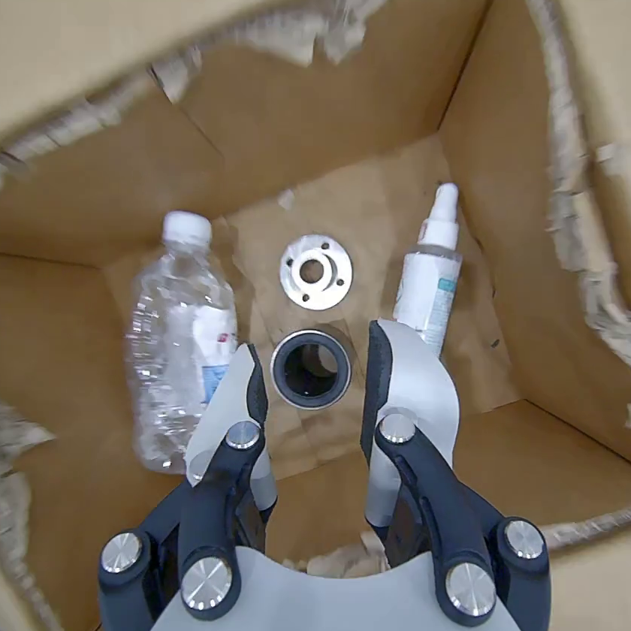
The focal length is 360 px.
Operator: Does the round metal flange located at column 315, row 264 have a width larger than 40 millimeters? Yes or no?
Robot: yes
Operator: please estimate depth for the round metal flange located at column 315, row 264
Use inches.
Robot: Somewhere near 11.1 inches.
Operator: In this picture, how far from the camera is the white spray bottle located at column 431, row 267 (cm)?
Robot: Its depth is about 24.3 centimeters.
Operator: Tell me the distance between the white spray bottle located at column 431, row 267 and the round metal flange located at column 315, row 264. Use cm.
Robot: About 9.2 centimeters apart.
